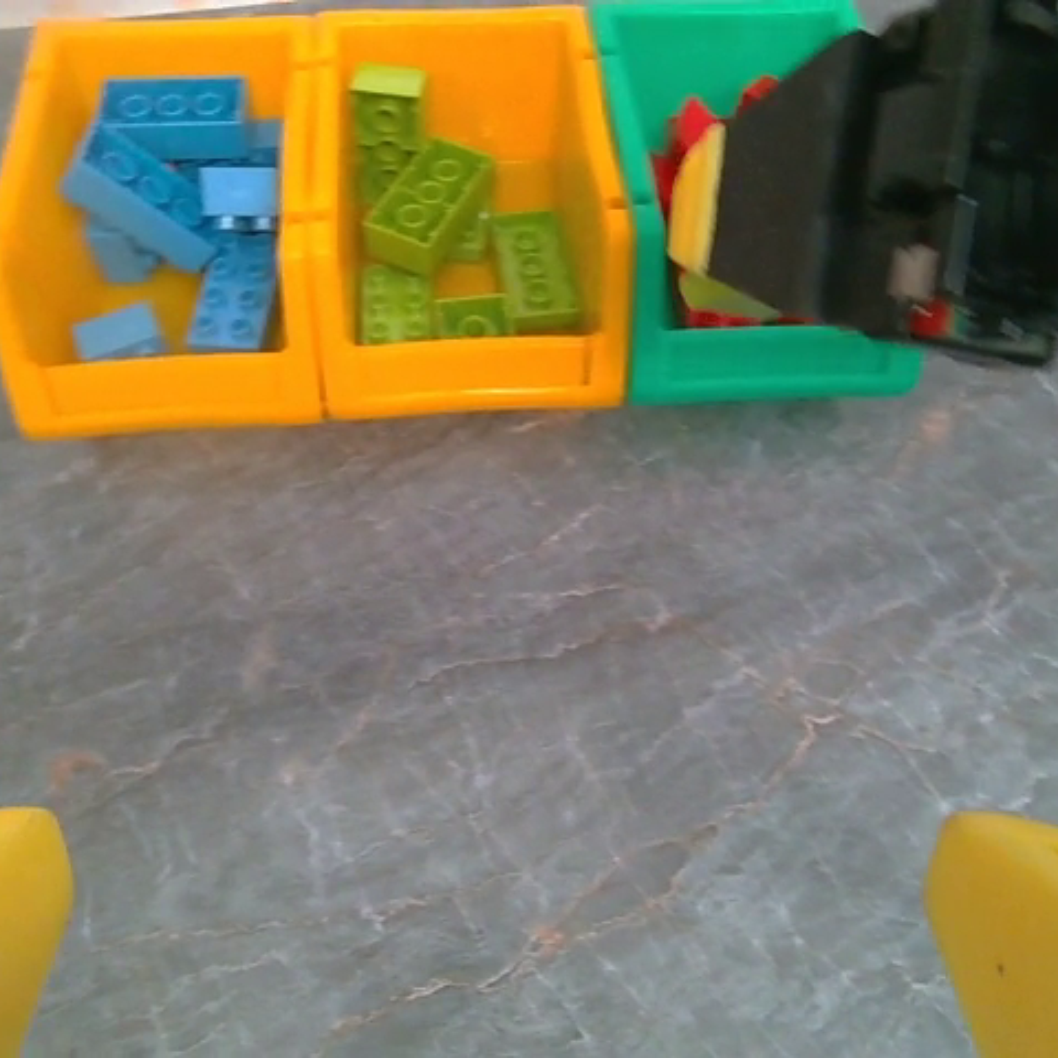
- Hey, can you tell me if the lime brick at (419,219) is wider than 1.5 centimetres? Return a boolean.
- true
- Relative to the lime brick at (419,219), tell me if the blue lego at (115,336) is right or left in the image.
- left
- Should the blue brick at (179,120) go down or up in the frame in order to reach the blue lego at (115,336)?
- down
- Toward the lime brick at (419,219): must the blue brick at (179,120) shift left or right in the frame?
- right
